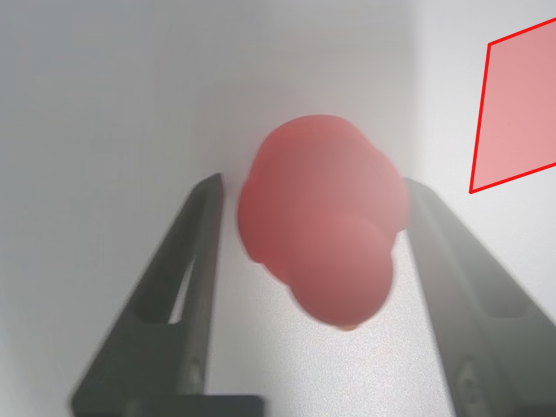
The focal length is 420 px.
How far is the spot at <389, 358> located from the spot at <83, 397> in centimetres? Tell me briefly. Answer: Estimated: 11.0 cm.
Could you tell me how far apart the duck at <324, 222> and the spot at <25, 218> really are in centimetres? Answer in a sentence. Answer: That's roughly 9.7 cm.
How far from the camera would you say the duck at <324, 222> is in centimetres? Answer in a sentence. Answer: It's about 9.6 cm away.
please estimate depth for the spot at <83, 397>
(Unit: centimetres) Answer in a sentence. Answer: The depth is 6.9 cm.
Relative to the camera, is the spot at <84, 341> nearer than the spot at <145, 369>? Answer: No
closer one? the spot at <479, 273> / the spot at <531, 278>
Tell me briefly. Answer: Looks like the spot at <479, 273>.
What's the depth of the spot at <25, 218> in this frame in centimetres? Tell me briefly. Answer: 13.2 cm.
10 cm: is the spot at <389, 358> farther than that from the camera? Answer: Yes
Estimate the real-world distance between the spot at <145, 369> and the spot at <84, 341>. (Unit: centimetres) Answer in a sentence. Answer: My estimate is 8.4 cm.
